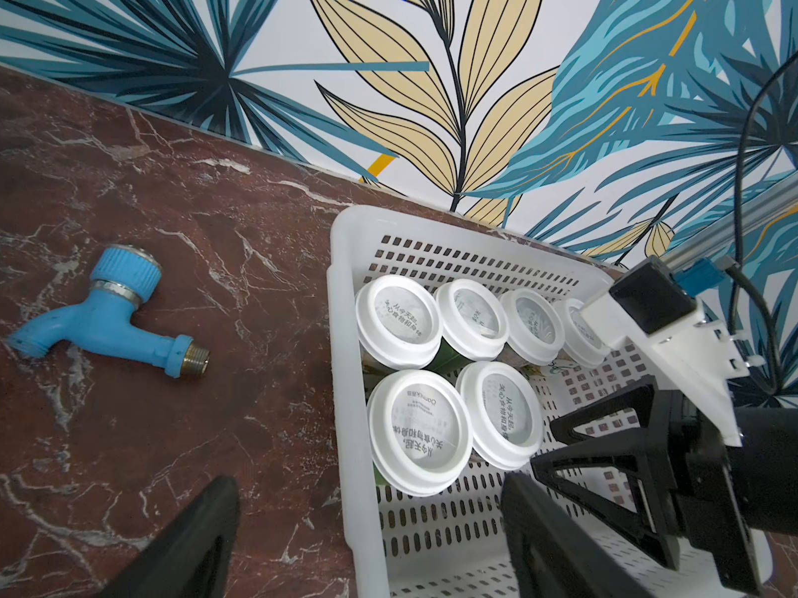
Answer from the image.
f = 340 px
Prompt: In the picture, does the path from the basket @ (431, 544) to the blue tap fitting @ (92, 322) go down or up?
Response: up

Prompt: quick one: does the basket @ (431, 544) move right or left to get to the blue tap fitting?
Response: left

